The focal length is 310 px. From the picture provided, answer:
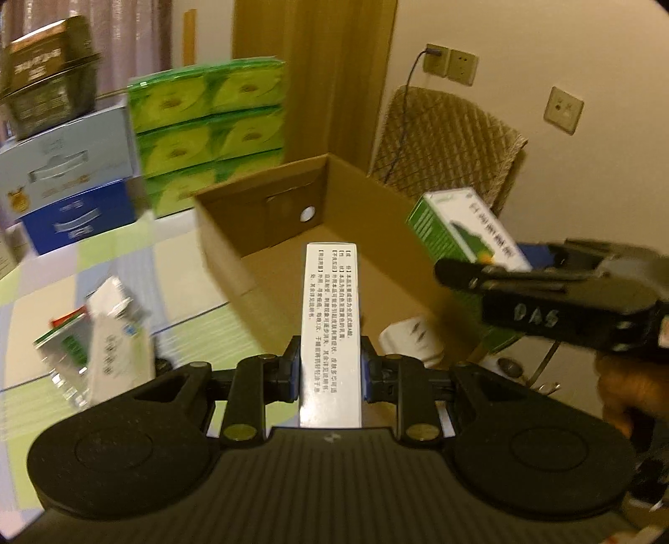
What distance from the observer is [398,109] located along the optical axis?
0.80 m

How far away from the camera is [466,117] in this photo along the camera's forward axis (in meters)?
0.66

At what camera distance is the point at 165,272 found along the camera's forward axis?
1.344 ft

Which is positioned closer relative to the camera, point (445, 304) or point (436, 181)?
point (445, 304)

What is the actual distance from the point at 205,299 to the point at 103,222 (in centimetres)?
27.4

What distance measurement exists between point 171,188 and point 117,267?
0.17 m

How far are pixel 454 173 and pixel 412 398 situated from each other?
773 mm

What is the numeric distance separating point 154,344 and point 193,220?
0.25 metres

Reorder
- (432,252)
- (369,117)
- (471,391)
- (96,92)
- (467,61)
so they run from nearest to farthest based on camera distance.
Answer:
(471,391), (432,252), (96,92), (467,61), (369,117)

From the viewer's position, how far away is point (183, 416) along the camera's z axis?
6.1 cm

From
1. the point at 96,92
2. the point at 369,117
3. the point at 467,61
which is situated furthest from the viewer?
the point at 369,117

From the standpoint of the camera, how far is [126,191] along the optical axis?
439 mm

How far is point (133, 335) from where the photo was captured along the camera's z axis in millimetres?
293

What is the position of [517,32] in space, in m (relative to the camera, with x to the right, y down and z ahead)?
(0.440, -0.556, 0.478)

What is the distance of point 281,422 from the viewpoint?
0.919 feet

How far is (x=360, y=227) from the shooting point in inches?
17.79

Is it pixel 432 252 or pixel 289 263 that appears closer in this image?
pixel 432 252

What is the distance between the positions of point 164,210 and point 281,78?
309 millimetres

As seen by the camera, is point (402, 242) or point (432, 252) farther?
point (402, 242)

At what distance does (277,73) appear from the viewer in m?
0.45

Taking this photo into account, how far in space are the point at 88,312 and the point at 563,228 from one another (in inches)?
37.17

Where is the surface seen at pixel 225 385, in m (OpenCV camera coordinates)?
(-0.034, 0.038, 0.091)

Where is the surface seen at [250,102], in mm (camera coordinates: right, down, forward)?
(-136, -276, 459)
